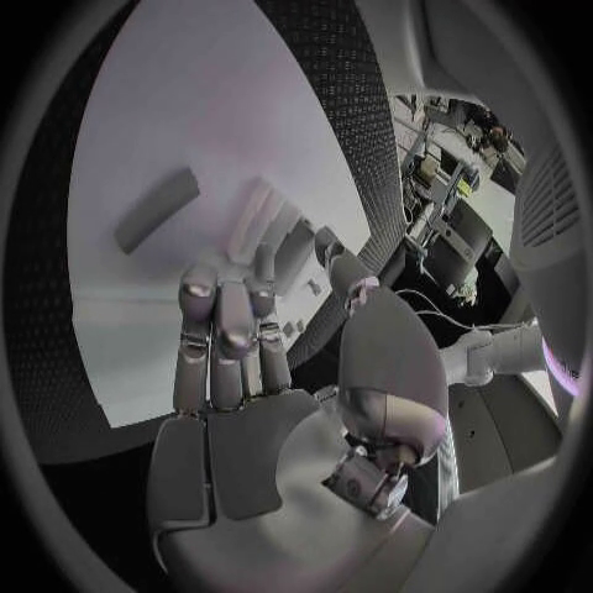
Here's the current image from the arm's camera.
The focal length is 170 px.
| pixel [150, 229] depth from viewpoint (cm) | 6.3 |
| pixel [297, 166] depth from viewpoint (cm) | 11.7 |
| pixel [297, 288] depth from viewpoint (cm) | 22.7 |
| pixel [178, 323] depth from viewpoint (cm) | 13.2 |
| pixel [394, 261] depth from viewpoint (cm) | 117.4 |
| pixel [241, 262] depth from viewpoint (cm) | 14.2 |
